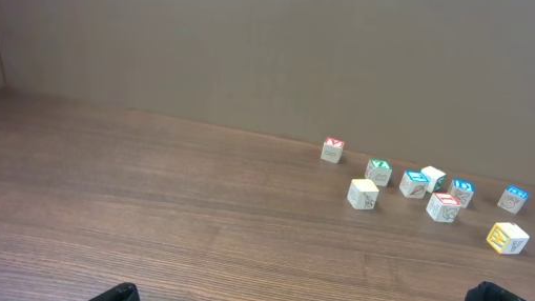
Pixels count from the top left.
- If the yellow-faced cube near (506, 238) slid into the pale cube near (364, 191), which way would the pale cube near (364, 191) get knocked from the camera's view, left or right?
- Left.
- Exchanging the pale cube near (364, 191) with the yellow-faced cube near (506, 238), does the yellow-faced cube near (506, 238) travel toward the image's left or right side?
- Left.
